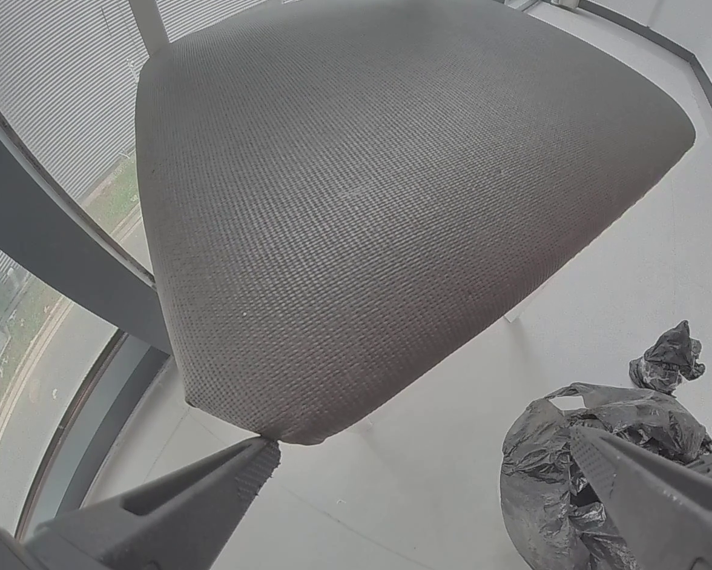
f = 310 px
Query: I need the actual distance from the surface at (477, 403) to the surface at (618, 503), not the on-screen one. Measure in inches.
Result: 18.2 inches
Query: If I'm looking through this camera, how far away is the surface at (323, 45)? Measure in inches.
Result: 7.1 inches
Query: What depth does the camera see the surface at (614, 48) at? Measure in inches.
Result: 45.7 inches
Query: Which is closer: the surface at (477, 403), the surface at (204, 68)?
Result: The surface at (204, 68)
